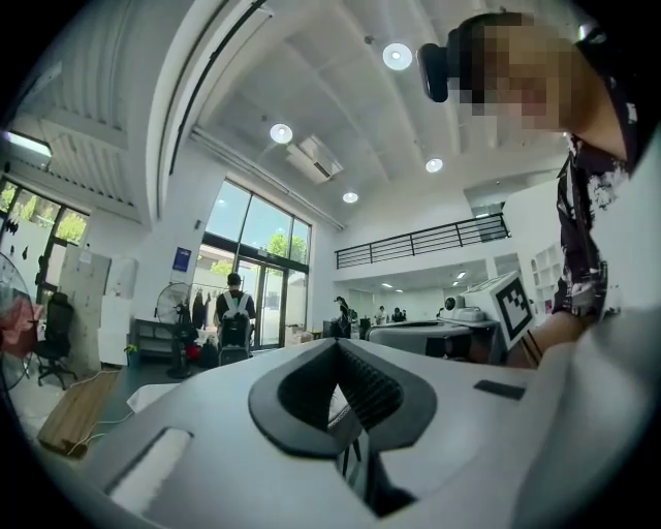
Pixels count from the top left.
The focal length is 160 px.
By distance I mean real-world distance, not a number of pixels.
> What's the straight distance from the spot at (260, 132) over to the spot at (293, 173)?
~166 centimetres
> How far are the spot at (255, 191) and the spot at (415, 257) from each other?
~553 centimetres
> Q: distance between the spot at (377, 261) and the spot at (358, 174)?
~335 centimetres
